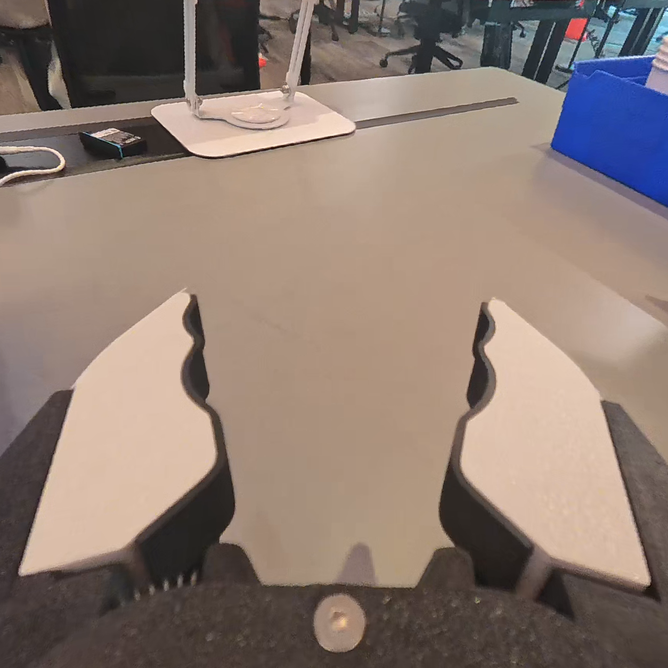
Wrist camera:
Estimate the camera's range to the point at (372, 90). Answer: 68.7 cm, roughly.
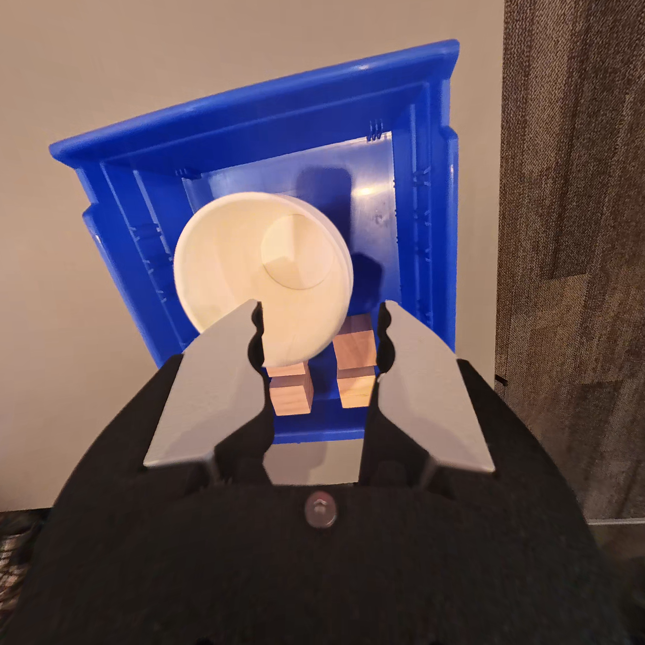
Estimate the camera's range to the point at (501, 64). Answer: 19.3 cm, roughly.
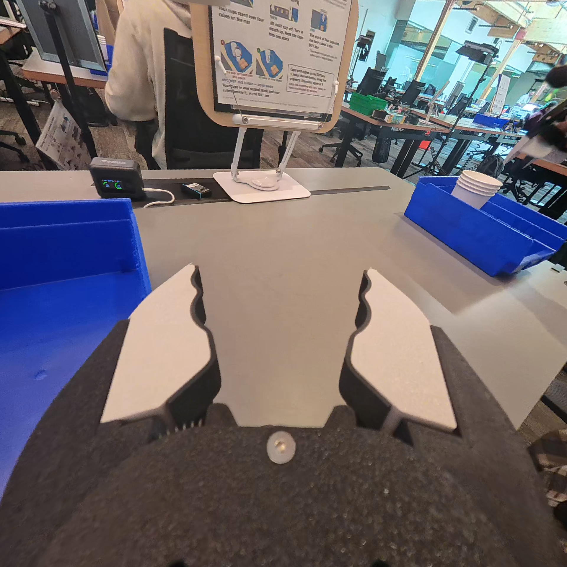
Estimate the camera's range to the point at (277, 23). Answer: 40.7 cm, roughly.
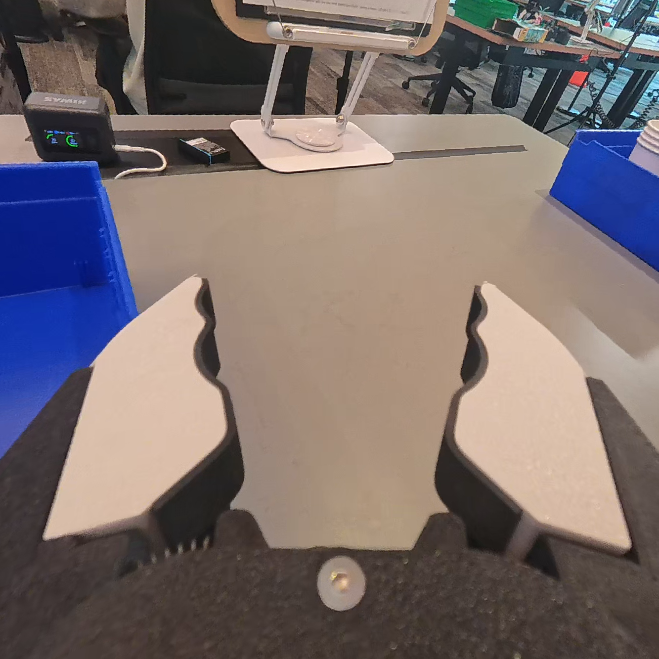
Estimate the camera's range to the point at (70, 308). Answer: 32.2 cm, roughly.
